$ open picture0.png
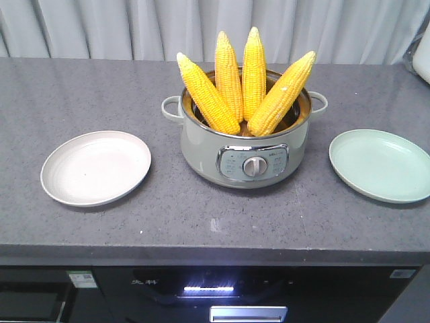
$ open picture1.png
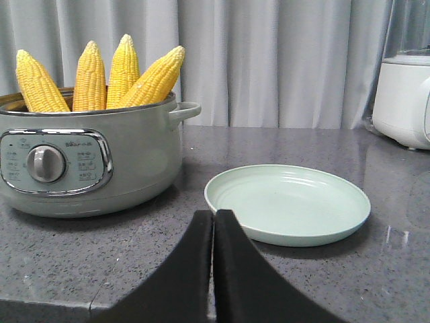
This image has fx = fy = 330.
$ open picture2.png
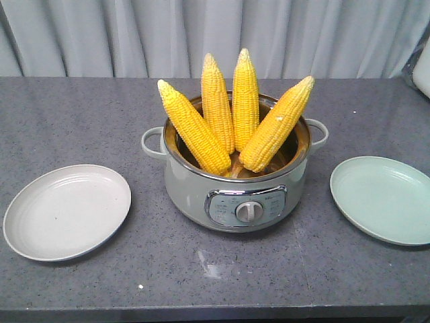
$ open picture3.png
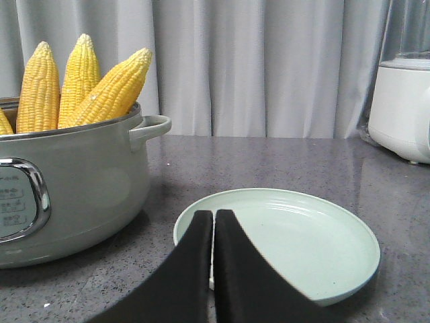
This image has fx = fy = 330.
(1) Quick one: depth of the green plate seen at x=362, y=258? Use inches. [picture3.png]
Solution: 11.9 in
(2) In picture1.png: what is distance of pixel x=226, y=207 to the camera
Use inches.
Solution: 16.4 in
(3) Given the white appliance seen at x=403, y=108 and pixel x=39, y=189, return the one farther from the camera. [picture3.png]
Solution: the white appliance seen at x=403, y=108
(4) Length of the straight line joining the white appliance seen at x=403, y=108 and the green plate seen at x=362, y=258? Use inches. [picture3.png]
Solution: 15.0 in
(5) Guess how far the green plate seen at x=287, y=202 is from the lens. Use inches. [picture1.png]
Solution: 17.0 in
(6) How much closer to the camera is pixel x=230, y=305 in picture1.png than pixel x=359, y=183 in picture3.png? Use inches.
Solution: 17.9 in
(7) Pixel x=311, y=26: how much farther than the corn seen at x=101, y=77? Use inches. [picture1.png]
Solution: 10.3 in
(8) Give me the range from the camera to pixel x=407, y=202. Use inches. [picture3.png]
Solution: 18.2 in
